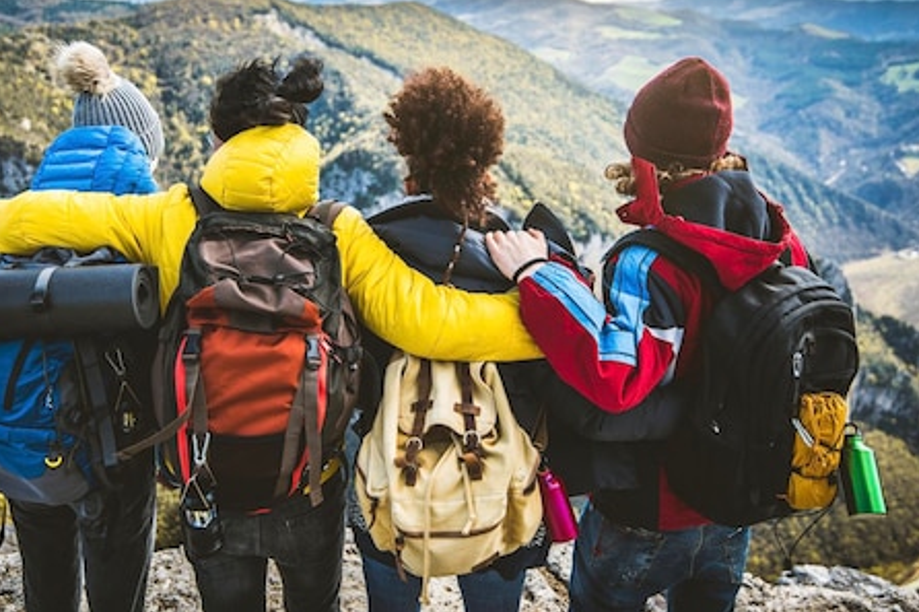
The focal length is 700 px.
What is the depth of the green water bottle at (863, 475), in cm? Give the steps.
Opposite edges: (850, 423), (869, 514)
Actual span: about 29.9 cm
Span in pixels = sqrt((869 - 850)^2 + (514 - 423)^2) = 93 px
Depth = focal length * actual span / span in pixels = 700 * 29.9 / 93 = 225.1 cm
